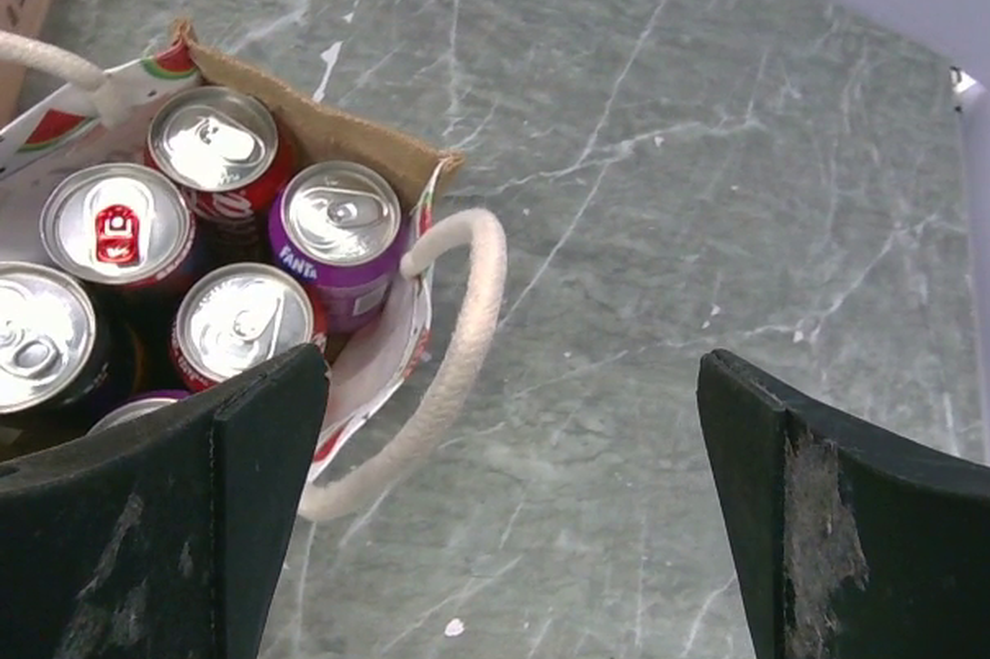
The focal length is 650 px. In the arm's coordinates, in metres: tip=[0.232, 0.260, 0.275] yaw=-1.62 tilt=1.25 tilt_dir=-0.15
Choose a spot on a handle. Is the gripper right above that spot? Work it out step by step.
Handle: pixel (470, 349)
Going straight down, the gripper lands at: (400, 453)
Gap right in the picture: about -0.009 m (measured in the arm's xy plane; from this camera angle, the point appears right of the landing spot)
Gap up in the picture: about 0.005 m
Picture right, in the arm's axes = (cos(yaw), sin(yaw)) = (cos(-1.62), sin(-1.62)) = (-0.049, -0.999)
Picture up, in the arm's axes = (-sin(yaw), cos(yaw)) = (0.999, -0.049)
Move = gap right * picture right + gap up * picture up = -0.009 * (-0.049, -0.999) + 0.005 * (0.999, -0.049) = (0.005, 0.009) m
Goal = tip + move = (0.232, 0.260) + (0.005, 0.009) = (0.237, 0.269) m
Length of the move = sqrt(0.005^2 + 0.009^2) = 0.010 m
Lined up (within 0.02 m)? 0.010 < 0.02, so yes
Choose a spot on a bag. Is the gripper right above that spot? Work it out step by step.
Bag: pixel (92, 123)
Going straight down, the gripper lands at: (400, 453)
Gap right in the picture: about -0.155 m
Gap up in the picture: about 0.125 m
Picture right, in the arm's axes = (cos(yaw), sin(yaw)) = (cos(-1.62), sin(-1.62)) = (-0.049, -0.999)
Picture up, in the arm's axes = (-sin(yaw), cos(yaw)) = (0.999, -0.049)
Move = gap right * picture right + gap up * picture up = -0.155 * (-0.049, -0.999) + 0.125 * (0.999, -0.049) = (0.132, 0.149) m
Goal = tip + move = (0.232, 0.260) + (0.132, 0.149) = (0.364, 0.409) m
Length of the move = sqrt(0.132^2 + 0.149^2) = 0.199 m
Lined up (within 0.02 m)? 0.199 >= 0.02, so no
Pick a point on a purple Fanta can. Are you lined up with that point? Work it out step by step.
Purple Fanta can: pixel (336, 237)
Going straight down, the gripper lands at: (400, 453)
Gap right in the picture: about -0.048 m
Gap up in the picture: about 0.086 m
Picture right, in the arm's axes = (cos(yaw), sin(yaw)) = (cos(-1.62), sin(-1.62)) = (-0.049, -0.999)
Picture up, in the arm's axes = (-sin(yaw), cos(yaw)) = (0.999, -0.049)
Move = gap right * picture right + gap up * picture up = -0.048 * (-0.049, -0.999) + 0.086 * (0.999, -0.049) = (0.088, 0.044) m
Goal = tip + move = (0.232, 0.260) + (0.088, 0.044) = (0.320, 0.304) m
Length of the move = sqrt(0.088^2 + 0.044^2) = 0.098 m
Lined up (within 0.02 m)? 0.098 >= 0.02, so no
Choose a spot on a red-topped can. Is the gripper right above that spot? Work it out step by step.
Red-topped can: pixel (216, 141)
Going straight down, the gripper lands at: (400, 453)
Gap right in the picture: about -0.105 m
Gap up in the picture: about 0.125 m
Picture right, in the arm's axes = (cos(yaw), sin(yaw)) = (cos(-1.62), sin(-1.62)) = (-0.049, -0.999)
Picture up, in the arm's axes = (-sin(yaw), cos(yaw)) = (0.999, -0.049)
Move = gap right * picture right + gap up * picture up = -0.105 * (-0.049, -0.999) + 0.125 * (0.999, -0.049) = (0.130, 0.099) m
Goal = tip + move = (0.232, 0.260) + (0.130, 0.099) = (0.362, 0.359) m
Length of the move = sqrt(0.130^2 + 0.099^2) = 0.163 m
Lined up (within 0.02 m)? 0.163 >= 0.02, so no
